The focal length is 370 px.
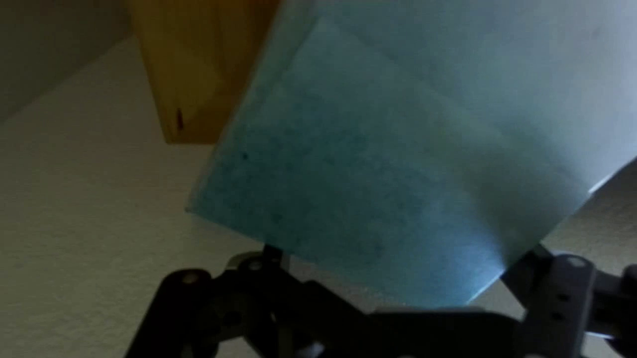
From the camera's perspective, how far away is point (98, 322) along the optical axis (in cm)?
22.2

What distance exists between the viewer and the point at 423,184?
111mm

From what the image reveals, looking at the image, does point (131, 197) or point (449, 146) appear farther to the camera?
point (131, 197)

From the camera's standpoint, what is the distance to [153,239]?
0.899 ft

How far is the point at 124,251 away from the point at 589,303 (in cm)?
27.3

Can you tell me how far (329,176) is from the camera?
10.9 centimetres

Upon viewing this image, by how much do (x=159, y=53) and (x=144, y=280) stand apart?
147 millimetres

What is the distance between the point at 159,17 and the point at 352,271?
6.45 inches

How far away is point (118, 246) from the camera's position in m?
0.269

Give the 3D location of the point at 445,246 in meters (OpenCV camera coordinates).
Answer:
(0.042, 0.022, 0.123)

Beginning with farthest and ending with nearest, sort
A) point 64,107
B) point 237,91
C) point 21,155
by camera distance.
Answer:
1. point 64,107
2. point 21,155
3. point 237,91

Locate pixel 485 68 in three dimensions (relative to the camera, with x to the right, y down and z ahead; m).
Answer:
(0.043, -0.029, 0.095)

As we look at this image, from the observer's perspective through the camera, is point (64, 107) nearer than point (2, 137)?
No

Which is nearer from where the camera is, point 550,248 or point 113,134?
point 550,248

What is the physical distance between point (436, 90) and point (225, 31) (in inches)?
5.56

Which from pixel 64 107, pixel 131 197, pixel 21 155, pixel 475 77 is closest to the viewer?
pixel 475 77

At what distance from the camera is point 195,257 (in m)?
0.261

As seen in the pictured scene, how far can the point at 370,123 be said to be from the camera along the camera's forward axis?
101 mm

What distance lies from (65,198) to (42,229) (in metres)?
0.037

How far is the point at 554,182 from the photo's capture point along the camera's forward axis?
11.1 centimetres

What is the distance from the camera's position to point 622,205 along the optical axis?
31.1cm

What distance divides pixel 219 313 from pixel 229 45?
0.147 m

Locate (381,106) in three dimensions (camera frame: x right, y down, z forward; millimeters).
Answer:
(16, -20, 98)
